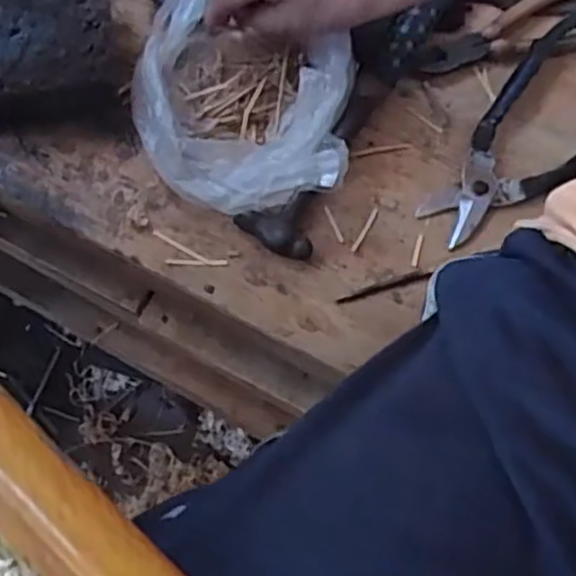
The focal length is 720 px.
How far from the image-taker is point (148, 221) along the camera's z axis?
18.69 inches

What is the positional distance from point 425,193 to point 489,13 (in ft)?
0.512

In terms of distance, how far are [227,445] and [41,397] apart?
202 mm

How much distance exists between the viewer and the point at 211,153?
1.519 feet

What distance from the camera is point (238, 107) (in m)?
0.494

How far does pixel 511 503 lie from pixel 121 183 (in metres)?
0.314

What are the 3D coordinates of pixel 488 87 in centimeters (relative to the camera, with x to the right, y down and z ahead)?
(14.7, -14.7, 52.9)

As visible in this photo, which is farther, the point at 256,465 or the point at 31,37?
the point at 31,37

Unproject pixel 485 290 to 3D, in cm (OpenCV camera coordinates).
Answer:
(9.1, 0.1, 34.0)

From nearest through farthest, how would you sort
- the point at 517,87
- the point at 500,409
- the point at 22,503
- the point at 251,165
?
the point at 22,503
the point at 500,409
the point at 251,165
the point at 517,87

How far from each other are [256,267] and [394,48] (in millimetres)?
185

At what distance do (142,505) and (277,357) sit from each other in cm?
27.1

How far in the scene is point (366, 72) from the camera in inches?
19.39

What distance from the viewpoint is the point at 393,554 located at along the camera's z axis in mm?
285

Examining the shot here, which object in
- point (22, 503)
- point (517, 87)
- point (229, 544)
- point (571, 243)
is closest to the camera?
point (22, 503)

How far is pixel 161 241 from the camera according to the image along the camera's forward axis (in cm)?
47.5

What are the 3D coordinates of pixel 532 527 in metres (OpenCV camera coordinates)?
(0.096, 0.094, 0.300)

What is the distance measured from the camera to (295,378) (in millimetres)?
525

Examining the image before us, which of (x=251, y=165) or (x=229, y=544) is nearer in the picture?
(x=229, y=544)

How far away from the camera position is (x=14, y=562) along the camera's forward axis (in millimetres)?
258

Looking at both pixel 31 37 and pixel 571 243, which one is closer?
pixel 571 243

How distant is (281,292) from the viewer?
1.552ft

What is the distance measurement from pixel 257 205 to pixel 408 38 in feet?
0.574
